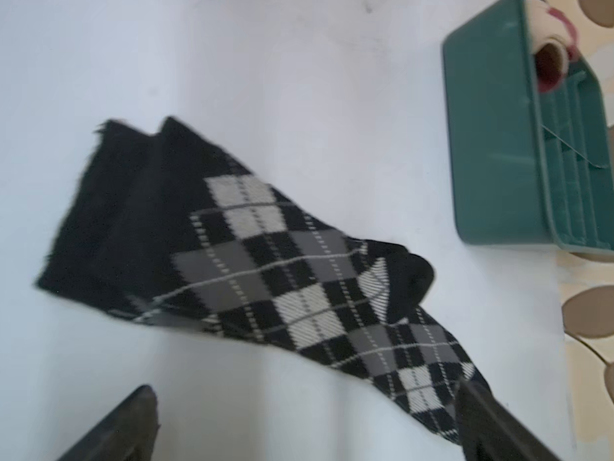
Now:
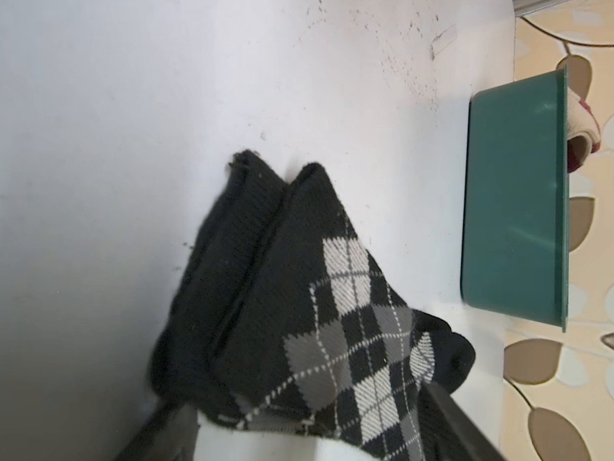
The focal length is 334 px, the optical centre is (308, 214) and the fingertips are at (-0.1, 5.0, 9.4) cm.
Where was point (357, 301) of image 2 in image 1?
[263, 227]
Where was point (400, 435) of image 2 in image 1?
[349, 346]
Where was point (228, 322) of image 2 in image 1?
[101, 240]
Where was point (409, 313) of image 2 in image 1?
[343, 238]
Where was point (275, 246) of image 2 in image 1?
[139, 183]
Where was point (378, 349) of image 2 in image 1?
[302, 268]
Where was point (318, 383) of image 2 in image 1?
[217, 291]
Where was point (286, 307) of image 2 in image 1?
[164, 230]
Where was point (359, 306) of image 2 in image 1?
[268, 232]
